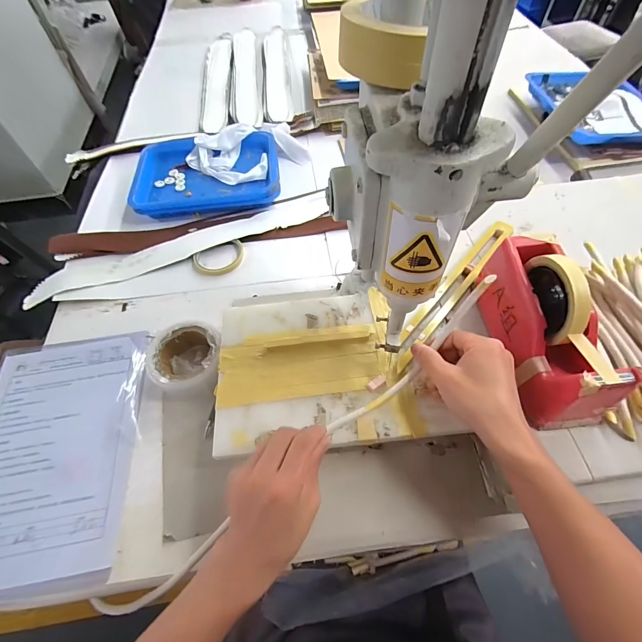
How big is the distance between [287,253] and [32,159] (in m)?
1.563

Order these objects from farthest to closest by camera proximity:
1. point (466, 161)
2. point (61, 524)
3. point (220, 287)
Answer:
point (220, 287) > point (61, 524) > point (466, 161)

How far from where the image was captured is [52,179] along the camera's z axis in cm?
155.3

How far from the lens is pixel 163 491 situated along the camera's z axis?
1.331ft

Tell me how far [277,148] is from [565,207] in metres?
0.554

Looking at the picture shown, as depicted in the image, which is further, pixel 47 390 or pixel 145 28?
pixel 145 28

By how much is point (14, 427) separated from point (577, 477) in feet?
2.186

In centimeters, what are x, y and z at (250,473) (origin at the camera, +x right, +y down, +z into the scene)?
(-6.0, 13.2, 29.4)

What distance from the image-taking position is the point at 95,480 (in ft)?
1.356

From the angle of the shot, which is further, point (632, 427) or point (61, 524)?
point (61, 524)

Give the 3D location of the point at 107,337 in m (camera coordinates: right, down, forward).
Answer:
(-0.329, 0.025, 0.524)

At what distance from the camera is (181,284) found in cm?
56.7

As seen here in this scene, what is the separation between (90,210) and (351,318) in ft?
1.835

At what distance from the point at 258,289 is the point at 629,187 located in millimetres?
631

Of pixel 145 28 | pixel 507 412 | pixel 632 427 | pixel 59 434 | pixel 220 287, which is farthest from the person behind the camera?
pixel 145 28

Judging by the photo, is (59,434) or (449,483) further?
(59,434)

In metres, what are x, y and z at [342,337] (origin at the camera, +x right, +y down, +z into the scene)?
(0.027, 0.021, 0.431)

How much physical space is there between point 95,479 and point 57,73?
2071mm

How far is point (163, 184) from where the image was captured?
0.682 metres

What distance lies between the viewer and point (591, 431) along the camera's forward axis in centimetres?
36.3

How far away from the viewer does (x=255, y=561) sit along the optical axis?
10.95 inches

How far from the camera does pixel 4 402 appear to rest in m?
0.465

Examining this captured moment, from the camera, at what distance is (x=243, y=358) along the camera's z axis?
0.431m
